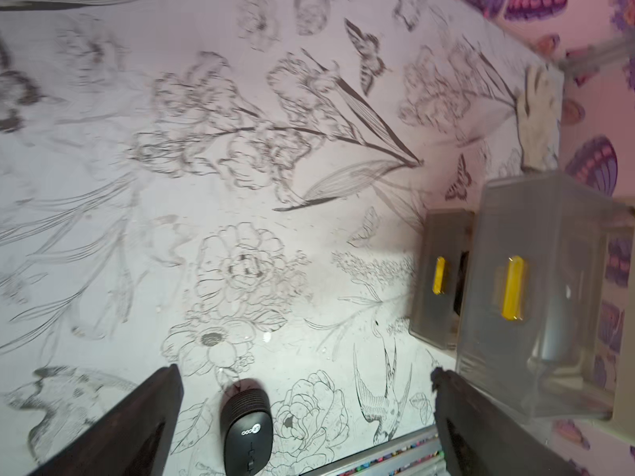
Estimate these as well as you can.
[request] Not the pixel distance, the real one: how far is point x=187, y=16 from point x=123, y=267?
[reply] 25.4 cm or so.
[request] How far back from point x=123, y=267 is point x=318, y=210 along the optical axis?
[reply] 10.1 cm behind.
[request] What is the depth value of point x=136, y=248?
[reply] Estimated at 26.2 cm.
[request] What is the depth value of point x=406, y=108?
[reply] Roughly 42.7 cm.
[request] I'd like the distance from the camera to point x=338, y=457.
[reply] Roughly 39.2 cm from the viewpoint.
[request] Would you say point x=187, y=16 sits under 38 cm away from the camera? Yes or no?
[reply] yes
